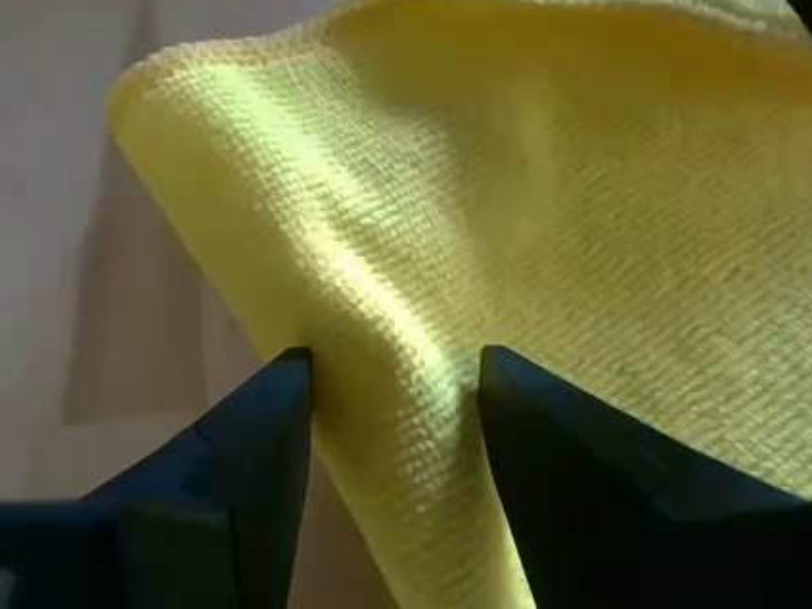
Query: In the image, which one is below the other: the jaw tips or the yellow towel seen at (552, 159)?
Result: The jaw tips appear below the yellow towel seen at (552, 159) in the image.
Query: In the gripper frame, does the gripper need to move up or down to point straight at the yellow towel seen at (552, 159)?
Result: Move the gripper up.
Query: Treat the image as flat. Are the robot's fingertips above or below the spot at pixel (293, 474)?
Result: The robot's fingertips appear above the spot at pixel (293, 474) in the image.
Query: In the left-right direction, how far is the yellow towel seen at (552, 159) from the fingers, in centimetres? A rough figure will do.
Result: Looks like 3 cm right.
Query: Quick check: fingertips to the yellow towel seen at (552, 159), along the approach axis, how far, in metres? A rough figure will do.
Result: I'd say 0.04 m.
